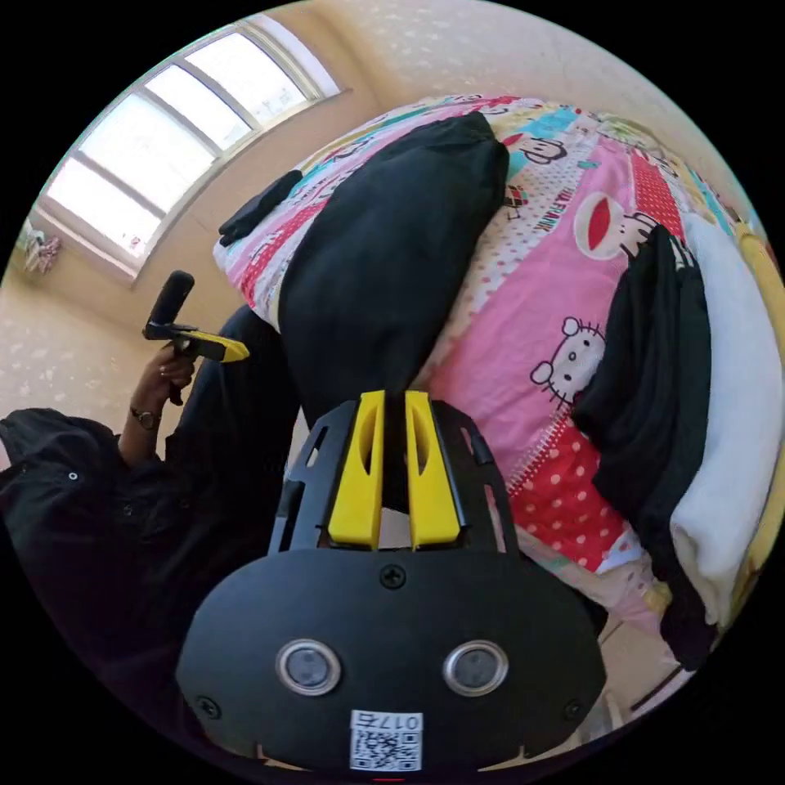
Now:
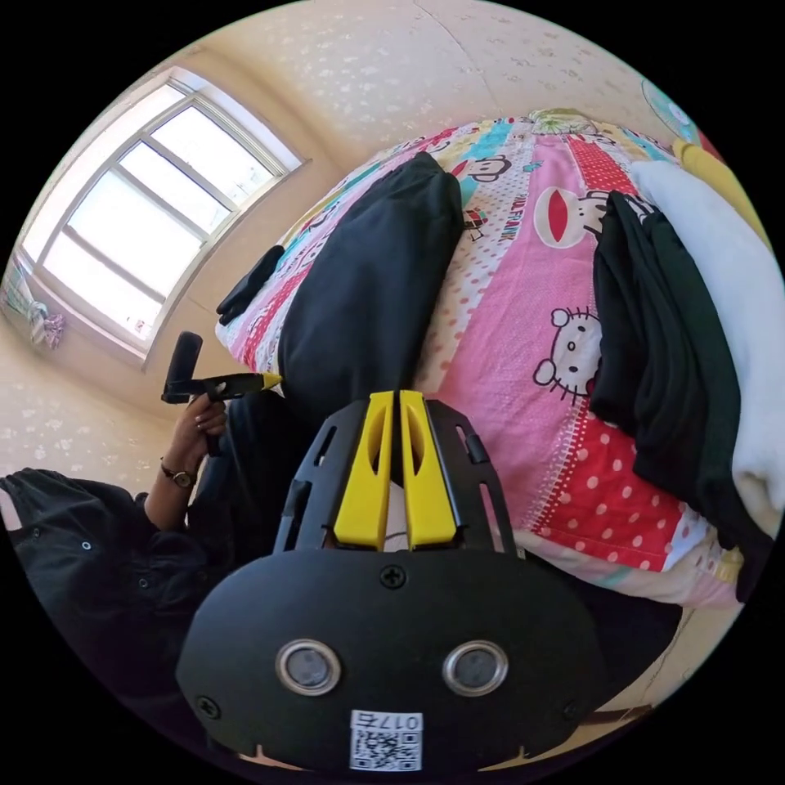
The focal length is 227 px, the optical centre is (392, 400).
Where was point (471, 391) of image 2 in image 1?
[471, 371]
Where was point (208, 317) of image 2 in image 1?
[208, 236]
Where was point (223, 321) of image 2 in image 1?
[224, 242]
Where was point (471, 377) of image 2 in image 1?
[474, 358]
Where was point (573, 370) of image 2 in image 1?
[567, 378]
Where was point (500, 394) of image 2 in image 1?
[497, 381]
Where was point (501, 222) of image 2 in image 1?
[541, 210]
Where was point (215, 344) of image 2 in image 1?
[211, 264]
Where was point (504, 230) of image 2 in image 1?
[542, 219]
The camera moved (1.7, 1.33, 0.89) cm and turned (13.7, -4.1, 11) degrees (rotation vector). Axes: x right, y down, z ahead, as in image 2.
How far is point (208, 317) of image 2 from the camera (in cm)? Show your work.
Same point in image 1: (208, 236)
Lens distortion: too large to triangulate
Depth: about 125.1 cm
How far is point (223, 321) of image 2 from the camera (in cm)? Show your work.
Same point in image 1: (224, 242)
Lens distortion: too large to triangulate
Depth: about 73.1 cm
